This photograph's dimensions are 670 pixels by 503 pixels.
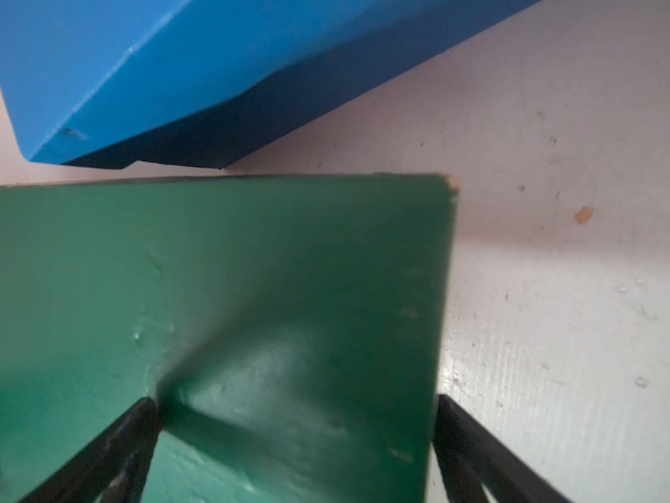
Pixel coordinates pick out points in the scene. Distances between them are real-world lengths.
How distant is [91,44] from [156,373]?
0.101 metres

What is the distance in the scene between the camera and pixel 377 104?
164mm

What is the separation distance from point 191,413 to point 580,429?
0.187m

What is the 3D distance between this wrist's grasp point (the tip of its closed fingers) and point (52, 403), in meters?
0.120

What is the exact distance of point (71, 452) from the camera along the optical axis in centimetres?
11.4

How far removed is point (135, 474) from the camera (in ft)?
0.248

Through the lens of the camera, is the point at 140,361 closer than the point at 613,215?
Yes

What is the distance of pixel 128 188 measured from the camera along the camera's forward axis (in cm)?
8.2

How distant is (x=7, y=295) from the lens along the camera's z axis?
0.365 ft

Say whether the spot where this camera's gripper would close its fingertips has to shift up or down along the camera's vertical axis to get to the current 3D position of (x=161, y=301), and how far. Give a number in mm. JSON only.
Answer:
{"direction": "up", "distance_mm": 35}

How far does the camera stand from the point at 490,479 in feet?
0.241

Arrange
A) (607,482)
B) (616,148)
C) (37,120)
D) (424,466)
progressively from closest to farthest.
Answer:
(424,466) < (37,120) < (616,148) < (607,482)

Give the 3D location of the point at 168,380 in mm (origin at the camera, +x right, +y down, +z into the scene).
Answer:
(-56, 41, 88)

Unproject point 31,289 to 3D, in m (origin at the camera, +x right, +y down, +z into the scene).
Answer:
(-0.131, 0.015, 0.105)

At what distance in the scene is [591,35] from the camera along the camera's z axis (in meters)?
0.135

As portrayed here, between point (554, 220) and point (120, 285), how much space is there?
18.9 cm

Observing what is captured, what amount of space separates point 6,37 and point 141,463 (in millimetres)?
153

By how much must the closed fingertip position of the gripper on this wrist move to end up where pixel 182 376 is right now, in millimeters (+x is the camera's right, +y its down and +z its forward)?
(-38, -12, -8)

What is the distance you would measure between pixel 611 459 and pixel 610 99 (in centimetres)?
15.8

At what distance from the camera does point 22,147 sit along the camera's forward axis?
0.099 metres

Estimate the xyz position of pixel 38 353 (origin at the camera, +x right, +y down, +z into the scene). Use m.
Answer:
(-0.134, 0.043, 0.110)

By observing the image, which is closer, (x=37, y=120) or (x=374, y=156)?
(x=37, y=120)

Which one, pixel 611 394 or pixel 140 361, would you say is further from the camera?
pixel 611 394

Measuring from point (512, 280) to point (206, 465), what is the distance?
0.521ft

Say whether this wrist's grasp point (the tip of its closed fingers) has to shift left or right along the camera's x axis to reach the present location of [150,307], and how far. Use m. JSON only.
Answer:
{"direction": "left", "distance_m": 0.049}

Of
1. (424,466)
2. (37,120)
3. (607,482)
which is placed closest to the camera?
(424,466)

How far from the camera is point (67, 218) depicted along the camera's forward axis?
0.092 meters
